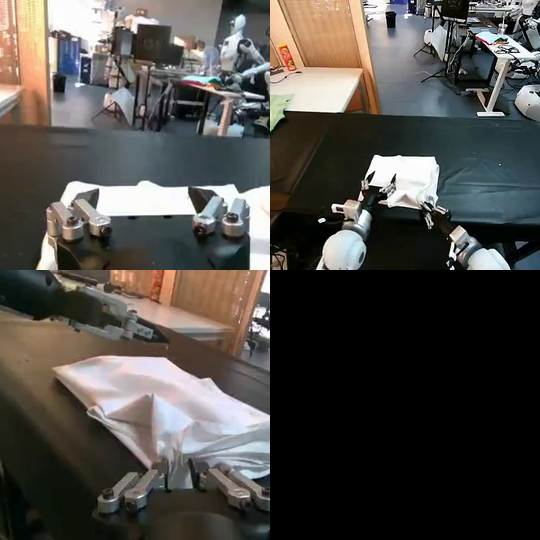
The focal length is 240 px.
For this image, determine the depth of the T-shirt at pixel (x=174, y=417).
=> 25.5 centimeters
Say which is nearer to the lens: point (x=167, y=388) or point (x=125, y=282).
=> point (x=167, y=388)
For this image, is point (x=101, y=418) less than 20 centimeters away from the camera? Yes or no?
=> no
